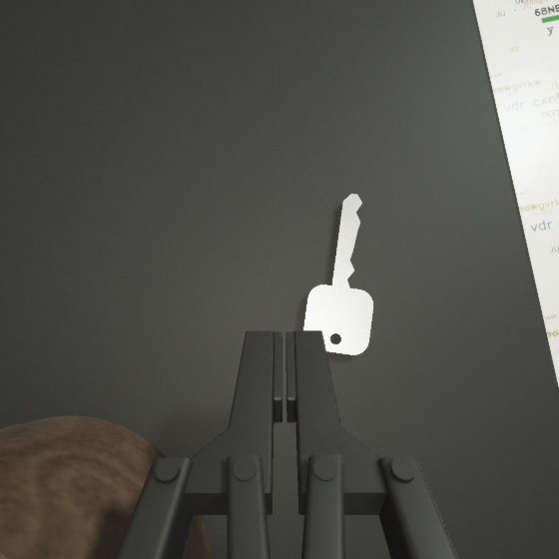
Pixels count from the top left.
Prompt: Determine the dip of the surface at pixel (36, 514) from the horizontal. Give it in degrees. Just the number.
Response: 90

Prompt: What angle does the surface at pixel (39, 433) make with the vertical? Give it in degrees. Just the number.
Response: 3

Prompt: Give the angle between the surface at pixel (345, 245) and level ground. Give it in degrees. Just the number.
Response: 0

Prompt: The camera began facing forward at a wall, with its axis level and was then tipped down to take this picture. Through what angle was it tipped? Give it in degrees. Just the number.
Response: 83

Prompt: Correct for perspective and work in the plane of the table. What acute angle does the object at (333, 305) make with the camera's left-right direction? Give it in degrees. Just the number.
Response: 82

